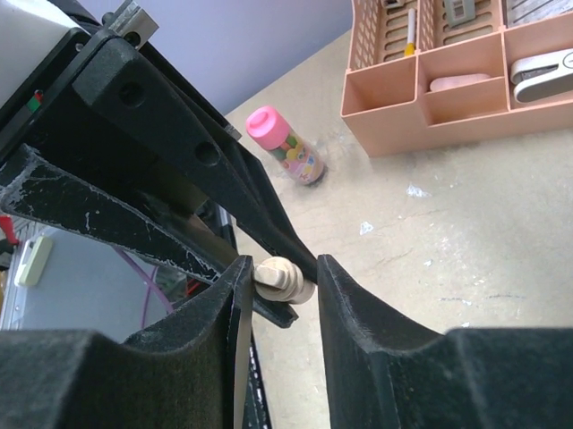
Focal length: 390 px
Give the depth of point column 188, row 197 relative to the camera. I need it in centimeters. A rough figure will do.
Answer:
Estimated at 18 cm.
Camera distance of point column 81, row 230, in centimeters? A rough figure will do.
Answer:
13 cm, roughly.
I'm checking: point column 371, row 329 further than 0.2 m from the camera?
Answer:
Nope
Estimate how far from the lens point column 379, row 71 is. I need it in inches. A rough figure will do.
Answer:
Estimated at 17 in.
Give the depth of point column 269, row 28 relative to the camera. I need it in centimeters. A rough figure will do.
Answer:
About 62 cm.
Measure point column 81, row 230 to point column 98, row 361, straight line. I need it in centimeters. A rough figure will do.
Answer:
Roughly 11 cm in a straight line.
